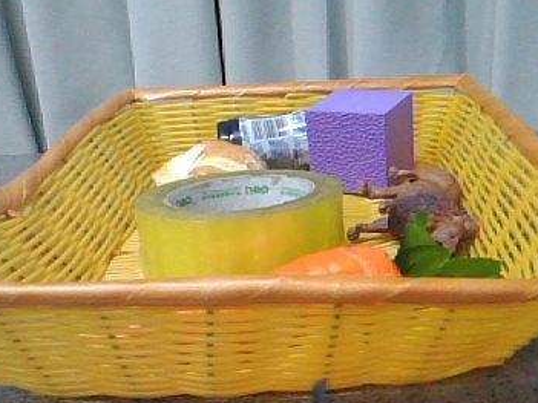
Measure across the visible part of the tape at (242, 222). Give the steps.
True size ≈ 10.4 cm
Edges: (136, 229), (343, 215)
Apparent size = √((343 − 136)² + (229 − 215)²) = 207 px
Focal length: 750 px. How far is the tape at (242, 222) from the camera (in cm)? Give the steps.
Distance from the camera = focal length × true size / apparent size = 750 × 10.4 / 207 = 37.7 cm
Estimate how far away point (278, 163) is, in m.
0.568
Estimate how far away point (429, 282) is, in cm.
25.9
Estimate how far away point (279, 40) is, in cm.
73.5
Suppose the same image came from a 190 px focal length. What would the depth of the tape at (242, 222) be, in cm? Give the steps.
Distance from the camera = focal length × true size / apparent size = 190 × 10.4 / 207 = 9.5 cm
